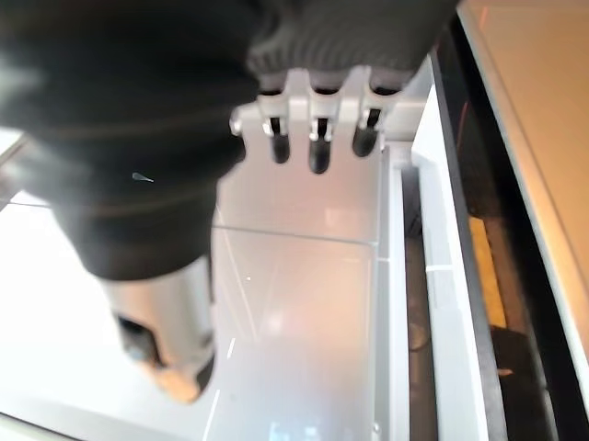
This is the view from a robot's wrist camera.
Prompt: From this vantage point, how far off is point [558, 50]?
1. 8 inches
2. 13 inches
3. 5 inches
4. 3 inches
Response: 2

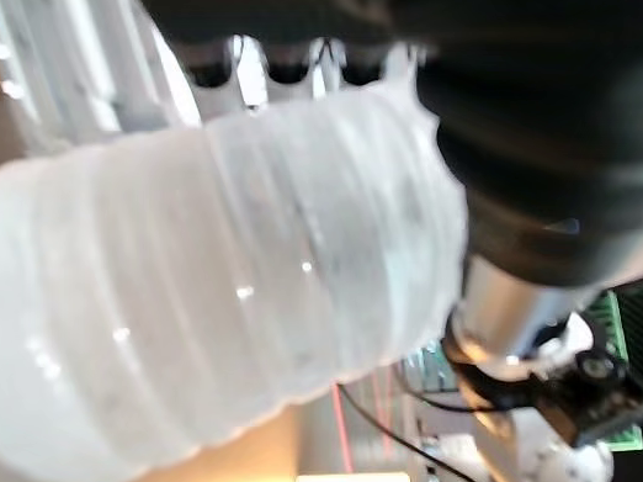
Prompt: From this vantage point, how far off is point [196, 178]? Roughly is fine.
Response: 3 inches.

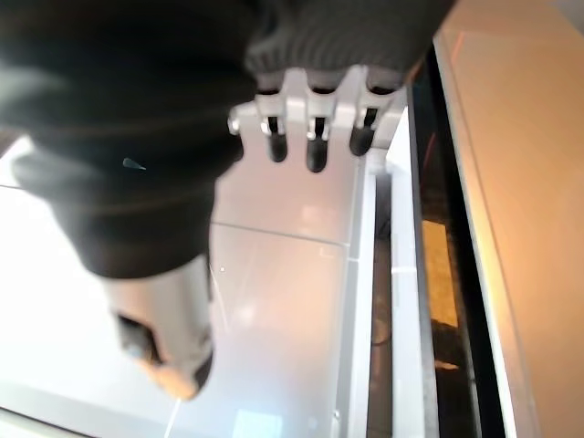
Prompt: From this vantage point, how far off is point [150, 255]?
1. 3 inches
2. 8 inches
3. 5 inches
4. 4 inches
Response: 1

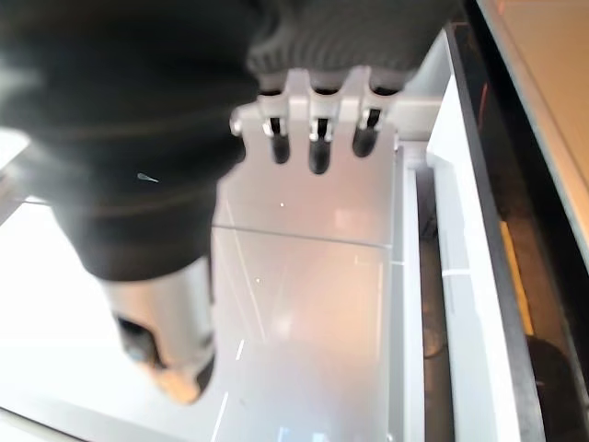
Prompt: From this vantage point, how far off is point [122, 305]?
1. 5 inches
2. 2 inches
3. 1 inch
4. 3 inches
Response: 4

